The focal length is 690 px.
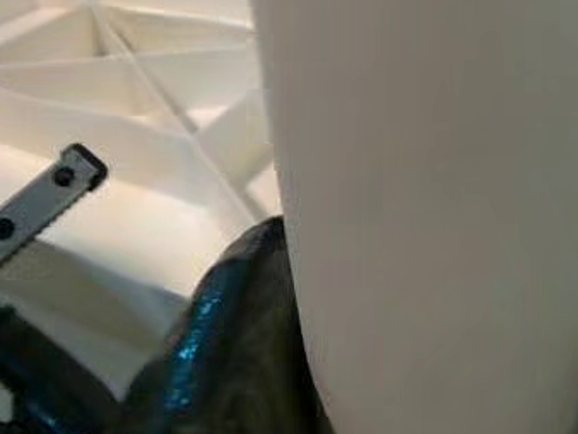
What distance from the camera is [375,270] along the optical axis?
0.061 metres

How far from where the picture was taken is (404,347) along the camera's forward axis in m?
0.064

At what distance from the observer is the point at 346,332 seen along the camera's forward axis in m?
0.066

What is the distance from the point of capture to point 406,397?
6.8 cm

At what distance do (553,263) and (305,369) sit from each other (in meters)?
0.027

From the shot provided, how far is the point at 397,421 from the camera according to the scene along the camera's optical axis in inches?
2.73

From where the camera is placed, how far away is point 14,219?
184 mm

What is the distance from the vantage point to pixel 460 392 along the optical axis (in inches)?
2.59

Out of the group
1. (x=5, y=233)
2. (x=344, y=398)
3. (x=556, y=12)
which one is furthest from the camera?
(x=5, y=233)

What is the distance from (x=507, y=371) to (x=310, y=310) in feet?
0.063

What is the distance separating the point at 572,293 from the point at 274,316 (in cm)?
2.7

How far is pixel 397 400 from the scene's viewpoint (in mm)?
68

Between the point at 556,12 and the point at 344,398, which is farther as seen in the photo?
the point at 344,398

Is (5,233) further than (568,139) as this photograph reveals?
Yes

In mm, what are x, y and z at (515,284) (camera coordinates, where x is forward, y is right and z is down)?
(59, 20, 6)

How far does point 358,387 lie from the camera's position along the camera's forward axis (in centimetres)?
6.9

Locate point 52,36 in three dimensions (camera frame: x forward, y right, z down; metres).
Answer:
(0.445, -0.146, -0.113)

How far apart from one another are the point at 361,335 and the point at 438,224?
0.046 ft

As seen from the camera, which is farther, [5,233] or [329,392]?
[5,233]

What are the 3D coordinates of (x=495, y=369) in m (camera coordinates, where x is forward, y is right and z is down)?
(0.064, 0.019, 0.014)

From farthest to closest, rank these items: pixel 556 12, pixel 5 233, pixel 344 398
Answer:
pixel 5 233, pixel 344 398, pixel 556 12

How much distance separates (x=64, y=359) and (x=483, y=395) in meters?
0.146
